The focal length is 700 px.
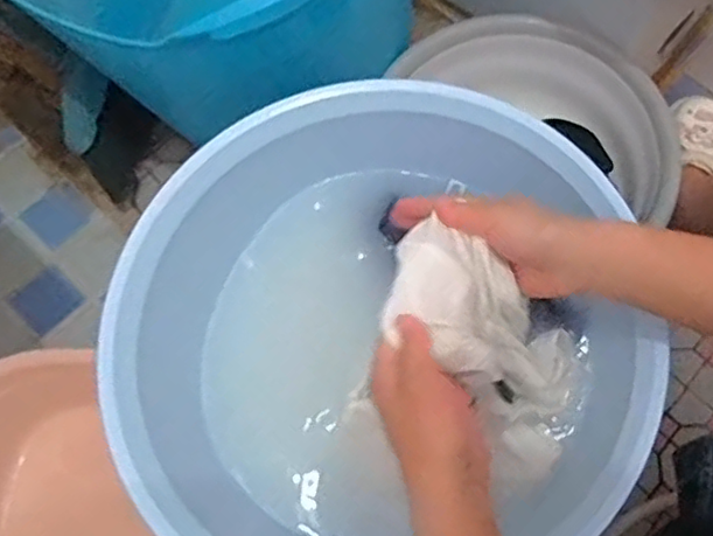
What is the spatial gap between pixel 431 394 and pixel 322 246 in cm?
28.5

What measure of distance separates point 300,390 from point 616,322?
0.280 metres

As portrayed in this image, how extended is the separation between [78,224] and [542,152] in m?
0.619

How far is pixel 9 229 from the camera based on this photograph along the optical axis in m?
0.933

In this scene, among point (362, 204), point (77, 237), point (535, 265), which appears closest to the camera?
point (535, 265)

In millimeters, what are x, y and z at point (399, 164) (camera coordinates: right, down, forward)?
(42, -95, 633)

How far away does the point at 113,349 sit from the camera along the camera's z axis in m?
0.521

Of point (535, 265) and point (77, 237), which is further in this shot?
point (77, 237)

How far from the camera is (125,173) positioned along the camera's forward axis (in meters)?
0.916

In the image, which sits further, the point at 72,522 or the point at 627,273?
the point at 72,522

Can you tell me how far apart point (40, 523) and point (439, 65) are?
64.4 cm

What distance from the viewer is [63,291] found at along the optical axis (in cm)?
89.5

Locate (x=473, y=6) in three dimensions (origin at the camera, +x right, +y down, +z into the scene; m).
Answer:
(0.161, -0.356, 0.925)

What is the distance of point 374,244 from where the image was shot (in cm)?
65.2

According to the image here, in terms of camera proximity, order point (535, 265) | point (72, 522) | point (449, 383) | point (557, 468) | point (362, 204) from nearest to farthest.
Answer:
point (449, 383), point (535, 265), point (557, 468), point (362, 204), point (72, 522)

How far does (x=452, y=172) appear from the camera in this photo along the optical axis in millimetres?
627

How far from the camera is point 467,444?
38.9 centimetres

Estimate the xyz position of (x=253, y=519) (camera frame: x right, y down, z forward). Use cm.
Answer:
(-7.3, 18.8, 54.9)

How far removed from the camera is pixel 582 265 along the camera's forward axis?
1.420 feet

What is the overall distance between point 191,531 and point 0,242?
584 millimetres

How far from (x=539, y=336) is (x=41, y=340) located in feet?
1.921

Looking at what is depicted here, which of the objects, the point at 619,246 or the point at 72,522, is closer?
the point at 619,246

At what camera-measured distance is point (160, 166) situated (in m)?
0.935
